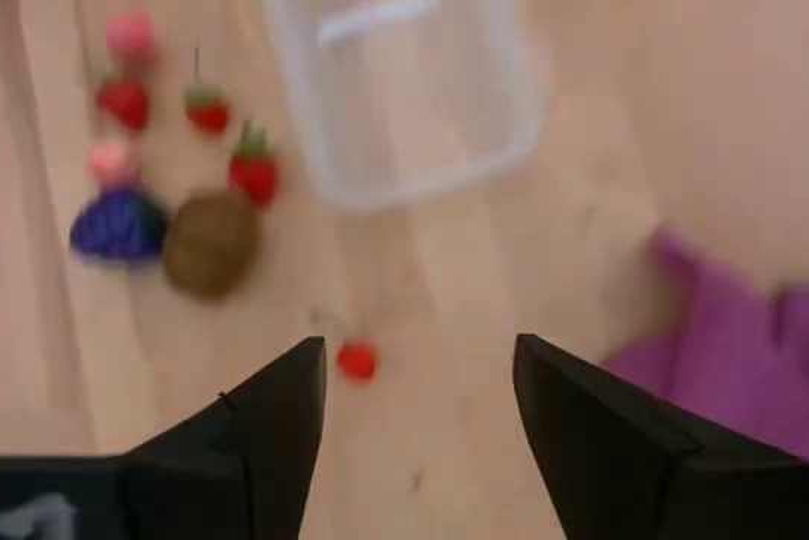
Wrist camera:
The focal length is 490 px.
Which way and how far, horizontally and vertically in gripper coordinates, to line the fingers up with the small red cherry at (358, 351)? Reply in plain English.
The gripper should go 19 mm to the left and 88 mm down.
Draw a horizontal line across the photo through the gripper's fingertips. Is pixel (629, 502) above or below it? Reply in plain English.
Pixel (629, 502) appears below the gripper's fingertips in the photo.
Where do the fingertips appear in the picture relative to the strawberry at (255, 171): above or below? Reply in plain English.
In the picture, the fingertips are below the strawberry at (255, 171).
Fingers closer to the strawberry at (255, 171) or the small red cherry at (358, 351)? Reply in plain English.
The small red cherry sits closer.
